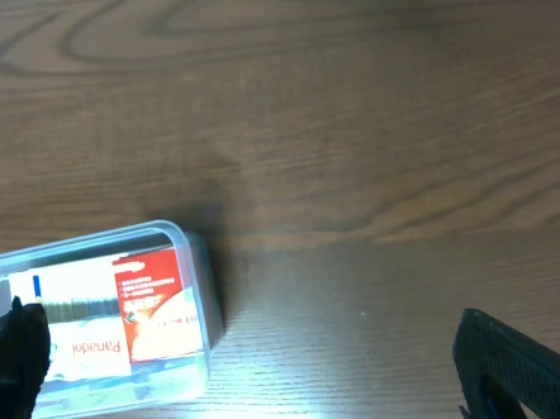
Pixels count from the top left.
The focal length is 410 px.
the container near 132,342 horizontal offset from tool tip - Left: 10.0 cm.
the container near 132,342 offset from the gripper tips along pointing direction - 18.5 cm.
